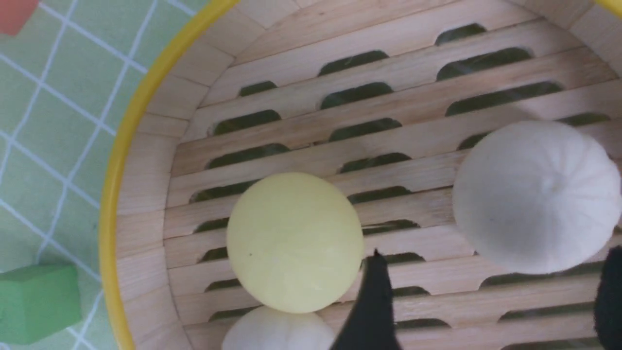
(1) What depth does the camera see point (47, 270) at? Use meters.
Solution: 0.256 m.
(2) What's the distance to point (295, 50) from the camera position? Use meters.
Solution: 0.187 m.
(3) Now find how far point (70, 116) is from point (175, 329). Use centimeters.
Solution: 14.8 cm.
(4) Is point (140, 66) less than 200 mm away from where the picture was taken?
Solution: No.
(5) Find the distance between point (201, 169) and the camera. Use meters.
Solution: 0.203 m.
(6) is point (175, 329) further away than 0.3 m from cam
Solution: No.
